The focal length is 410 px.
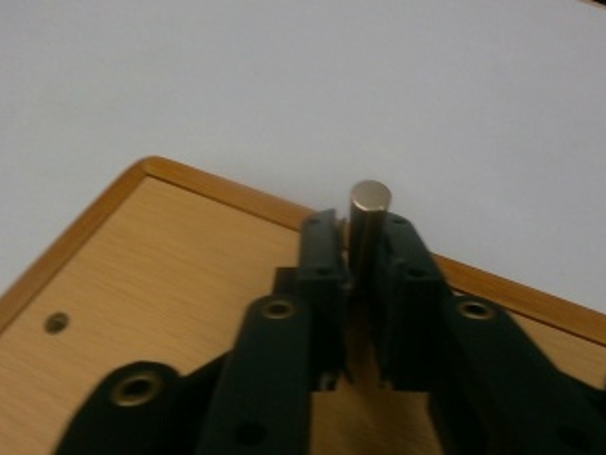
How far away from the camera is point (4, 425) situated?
0.310ft

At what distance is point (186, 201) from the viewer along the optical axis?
0.132 metres

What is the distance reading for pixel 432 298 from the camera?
70mm

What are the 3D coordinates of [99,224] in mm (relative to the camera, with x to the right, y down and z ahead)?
(-62, -1, 127)

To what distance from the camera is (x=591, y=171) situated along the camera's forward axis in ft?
0.539

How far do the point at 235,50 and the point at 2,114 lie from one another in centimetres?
11.5

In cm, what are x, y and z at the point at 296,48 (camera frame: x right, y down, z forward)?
(-0.3, -9.6, 22.1)

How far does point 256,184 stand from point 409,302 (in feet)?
0.344

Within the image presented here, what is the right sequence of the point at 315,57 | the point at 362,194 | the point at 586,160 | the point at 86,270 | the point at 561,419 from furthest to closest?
the point at 315,57
the point at 586,160
the point at 86,270
the point at 362,194
the point at 561,419

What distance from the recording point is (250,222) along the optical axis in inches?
4.97

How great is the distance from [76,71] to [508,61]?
8.78 inches

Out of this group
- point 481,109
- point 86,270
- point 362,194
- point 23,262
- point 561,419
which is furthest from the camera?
point 481,109

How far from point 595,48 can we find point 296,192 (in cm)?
19.0

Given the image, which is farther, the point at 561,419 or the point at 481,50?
the point at 481,50

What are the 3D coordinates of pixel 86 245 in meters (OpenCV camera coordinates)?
(-0.064, 0.005, 0.123)

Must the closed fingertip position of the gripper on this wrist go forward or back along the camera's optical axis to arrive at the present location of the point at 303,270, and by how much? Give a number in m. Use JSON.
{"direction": "back", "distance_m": 0.038}

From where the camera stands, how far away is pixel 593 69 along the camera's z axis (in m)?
0.206

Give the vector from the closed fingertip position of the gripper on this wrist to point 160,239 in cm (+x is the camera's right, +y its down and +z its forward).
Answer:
(-5.4, -0.3, 1.2)

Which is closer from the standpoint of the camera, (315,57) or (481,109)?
(481,109)

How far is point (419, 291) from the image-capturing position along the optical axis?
0.069 meters

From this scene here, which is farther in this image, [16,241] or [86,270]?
[16,241]

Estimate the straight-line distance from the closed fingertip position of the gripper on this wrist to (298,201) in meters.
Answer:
0.051

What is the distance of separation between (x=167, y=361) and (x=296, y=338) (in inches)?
2.09

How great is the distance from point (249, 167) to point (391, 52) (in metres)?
0.109

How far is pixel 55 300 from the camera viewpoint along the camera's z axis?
113 millimetres

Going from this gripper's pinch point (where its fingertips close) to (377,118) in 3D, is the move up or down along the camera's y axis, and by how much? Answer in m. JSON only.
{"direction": "up", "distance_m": 0.056}

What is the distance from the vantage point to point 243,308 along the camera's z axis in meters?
0.110
